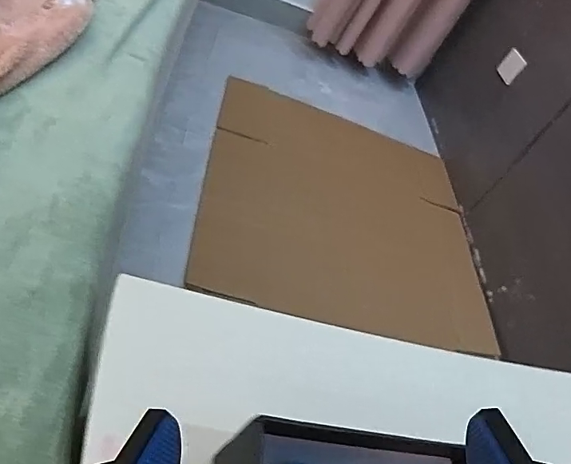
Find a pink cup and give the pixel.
This photo doesn't show any pink cup.
